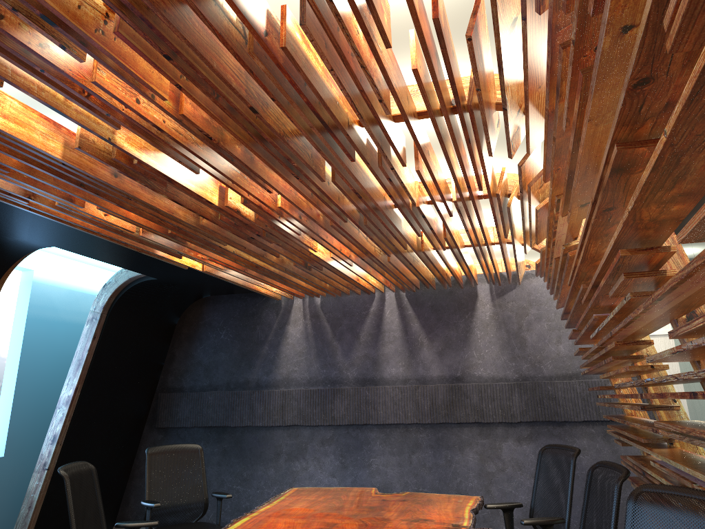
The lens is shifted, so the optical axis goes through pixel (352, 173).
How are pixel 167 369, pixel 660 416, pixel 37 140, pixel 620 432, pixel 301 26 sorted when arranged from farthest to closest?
pixel 167 369, pixel 620 432, pixel 660 416, pixel 37 140, pixel 301 26

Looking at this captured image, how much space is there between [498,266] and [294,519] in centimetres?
451

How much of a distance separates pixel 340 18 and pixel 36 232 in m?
4.27

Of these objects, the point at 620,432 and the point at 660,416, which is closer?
the point at 660,416

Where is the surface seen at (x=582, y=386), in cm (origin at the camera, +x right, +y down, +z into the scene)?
(271, 250, 712)

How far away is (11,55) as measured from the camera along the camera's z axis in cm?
248

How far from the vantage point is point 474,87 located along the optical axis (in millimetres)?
3029

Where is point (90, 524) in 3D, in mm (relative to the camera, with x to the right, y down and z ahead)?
(-1708, 2286, 3938)

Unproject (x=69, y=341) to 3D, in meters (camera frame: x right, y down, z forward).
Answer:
(-3.94, 2.34, 8.42)

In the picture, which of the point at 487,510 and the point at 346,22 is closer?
the point at 346,22

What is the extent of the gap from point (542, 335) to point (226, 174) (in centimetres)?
520

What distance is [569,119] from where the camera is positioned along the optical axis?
2.50 meters

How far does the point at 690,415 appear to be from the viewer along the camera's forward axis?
6643 millimetres

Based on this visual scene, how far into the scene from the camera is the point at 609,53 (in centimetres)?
175

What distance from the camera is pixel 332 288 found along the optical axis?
311 inches

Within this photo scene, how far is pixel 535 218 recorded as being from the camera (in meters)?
4.65

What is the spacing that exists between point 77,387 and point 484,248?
5019 mm

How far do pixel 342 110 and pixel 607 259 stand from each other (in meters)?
1.48

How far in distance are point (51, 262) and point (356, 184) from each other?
5.94 m

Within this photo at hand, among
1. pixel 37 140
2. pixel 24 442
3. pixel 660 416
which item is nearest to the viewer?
pixel 37 140

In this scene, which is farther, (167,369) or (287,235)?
(167,369)

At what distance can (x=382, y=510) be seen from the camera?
4390 mm

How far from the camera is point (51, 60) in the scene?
2515 millimetres
